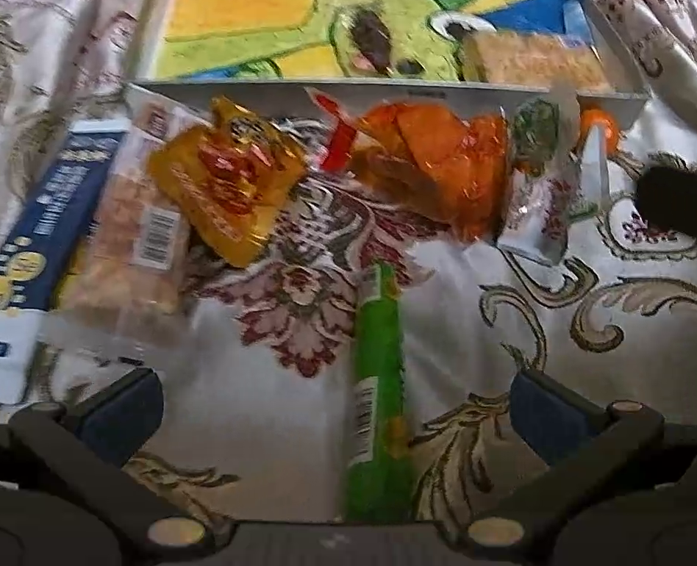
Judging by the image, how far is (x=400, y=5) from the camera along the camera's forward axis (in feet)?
1.319

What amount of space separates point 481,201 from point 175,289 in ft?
0.479

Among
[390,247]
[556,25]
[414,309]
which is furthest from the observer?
[556,25]

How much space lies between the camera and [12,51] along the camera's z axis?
27.3cm

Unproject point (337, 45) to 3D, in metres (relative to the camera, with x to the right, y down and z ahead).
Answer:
(-0.008, -0.169, 0.366)

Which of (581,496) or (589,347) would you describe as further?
(589,347)

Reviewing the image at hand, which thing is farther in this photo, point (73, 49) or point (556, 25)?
point (556, 25)

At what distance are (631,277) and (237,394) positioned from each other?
0.183m

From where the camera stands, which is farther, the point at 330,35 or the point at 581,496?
the point at 330,35

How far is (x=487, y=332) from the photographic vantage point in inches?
8.77

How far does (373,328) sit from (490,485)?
0.242 ft

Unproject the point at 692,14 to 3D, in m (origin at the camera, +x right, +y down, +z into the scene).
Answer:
(0.307, -0.230, 0.369)

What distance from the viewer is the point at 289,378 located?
0.208 m

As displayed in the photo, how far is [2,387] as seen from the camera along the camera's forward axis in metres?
0.165

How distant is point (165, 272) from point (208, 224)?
3.8cm

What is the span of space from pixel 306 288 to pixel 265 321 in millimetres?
26

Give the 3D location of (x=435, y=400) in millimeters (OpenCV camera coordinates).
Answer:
(32, 43, 195)

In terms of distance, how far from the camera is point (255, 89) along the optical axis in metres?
0.298

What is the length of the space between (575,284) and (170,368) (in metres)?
0.184

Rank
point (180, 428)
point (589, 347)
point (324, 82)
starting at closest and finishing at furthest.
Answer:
point (180, 428), point (589, 347), point (324, 82)

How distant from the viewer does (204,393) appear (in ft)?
0.638

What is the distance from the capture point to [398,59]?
1.196 feet

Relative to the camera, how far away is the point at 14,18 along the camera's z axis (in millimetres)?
284
